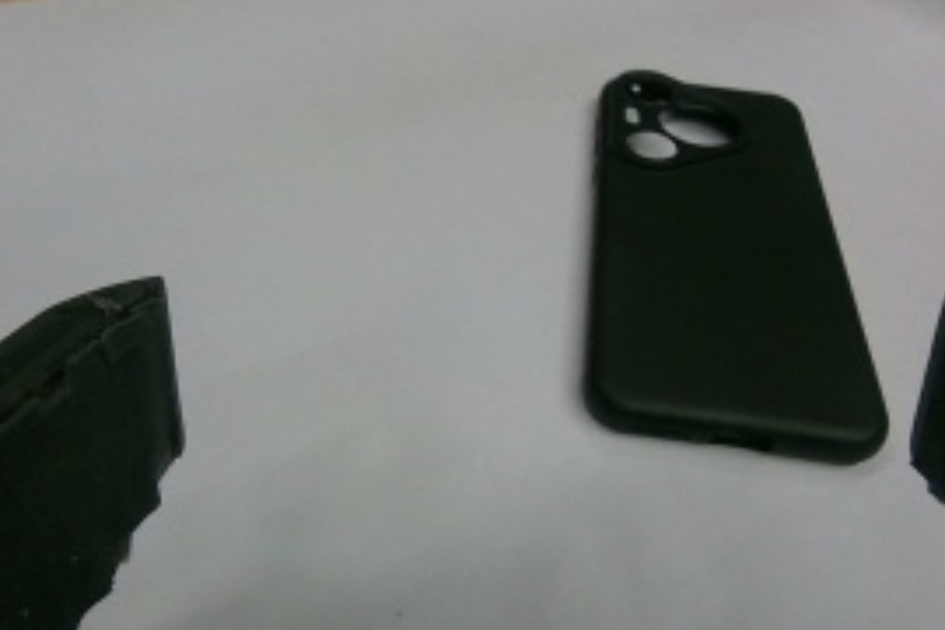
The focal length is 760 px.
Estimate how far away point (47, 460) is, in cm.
6.8
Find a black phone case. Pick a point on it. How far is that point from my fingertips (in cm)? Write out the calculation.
Where the fingertips would meet: pixel (545, 328), depth ≈ 11.2 cm
Black phone case: pixel (726, 271), depth ≈ 22.3 cm
Forward = object depth − fingertip depth = 22.3 − 11.2 = 11.1 cm
Right of the fingertips ≈ 6.4 cm
Down from the fingertips ≈ -1.0 cm
Total distance = √(forward² + right² + down²) = √(11.1² + 6.4² + (-1.0)²) = 12.9 cm
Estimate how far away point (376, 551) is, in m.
0.168
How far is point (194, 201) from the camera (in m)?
0.248
